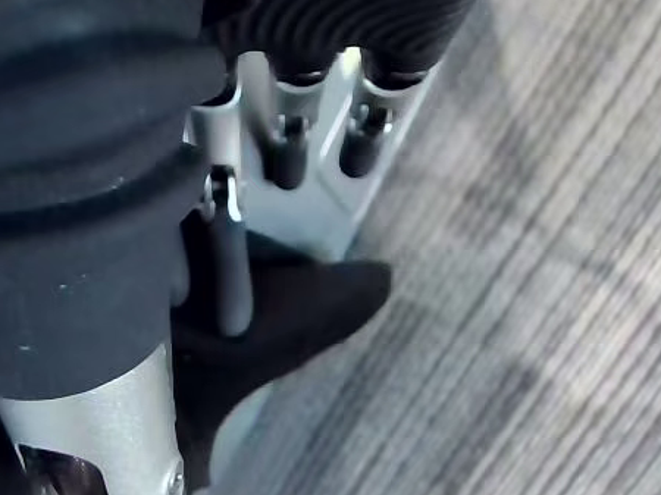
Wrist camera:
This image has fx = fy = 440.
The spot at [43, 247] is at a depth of 4 cm.
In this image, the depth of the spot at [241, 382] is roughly 17 cm.
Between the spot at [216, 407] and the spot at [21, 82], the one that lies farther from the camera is the spot at [216, 407].
